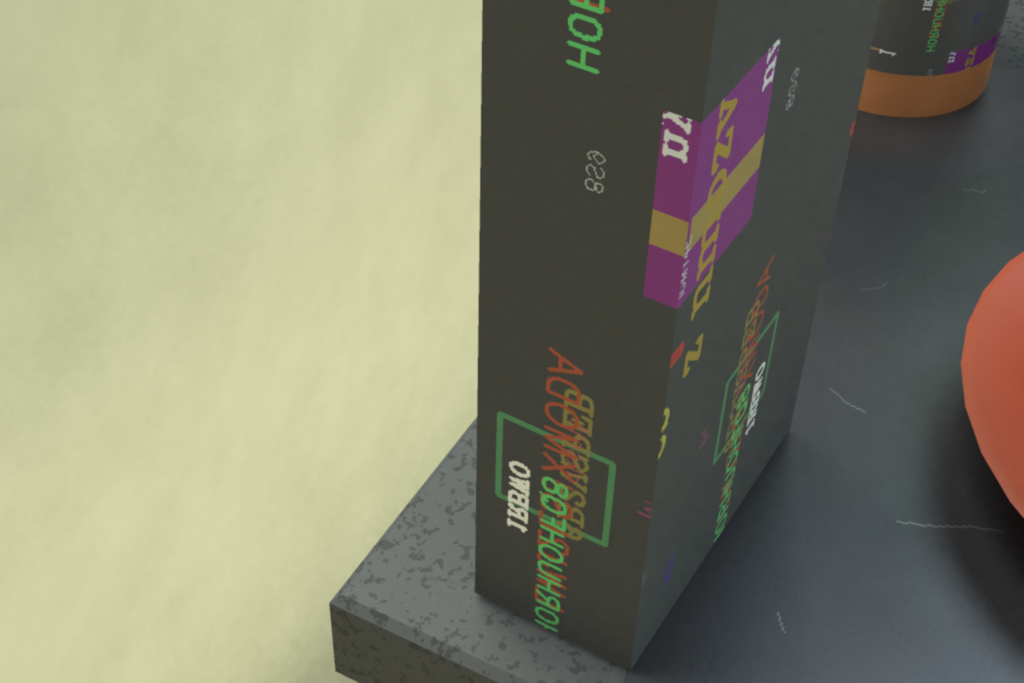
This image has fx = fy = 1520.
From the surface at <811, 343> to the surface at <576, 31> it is 19 cm.
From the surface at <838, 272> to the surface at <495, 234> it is 18 cm.
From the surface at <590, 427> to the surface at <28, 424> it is 45 cm.
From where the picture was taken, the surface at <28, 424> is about 66 cm away.
